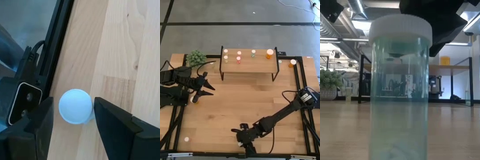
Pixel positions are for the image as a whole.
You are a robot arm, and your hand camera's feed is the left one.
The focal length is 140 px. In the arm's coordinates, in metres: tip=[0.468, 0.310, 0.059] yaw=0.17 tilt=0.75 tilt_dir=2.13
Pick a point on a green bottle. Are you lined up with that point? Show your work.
Green bottle: at (76, 106)
Going straight down, the gripper lands at: (75, 104)
Error right in the picture: about 0.001 m
Error up in the picture: about -0.002 m
Picture right, in the arm's axes = (cos(yaw), sin(yaw)) = (cos(0.17), sin(0.17)) = (0.986, 0.169)
Picture up, in the arm's axes = (-sin(yaw), cos(yaw)) = (-0.169, 0.986)
Move = error right * picture right + error up * picture up = 0.001 * (0.986, 0.169) + (-0.002) * (-0.169, 0.986) = (0.001, -0.002) m
Goal = tip + move = (0.468, 0.310) + (0.001, -0.002) = (0.469, 0.308) m
Distance to move = sqrt(0.001^2 + (-0.002)^2) = 0.002 m
Lined up (within 0.02 m)? 0.002 < 0.02, so yes
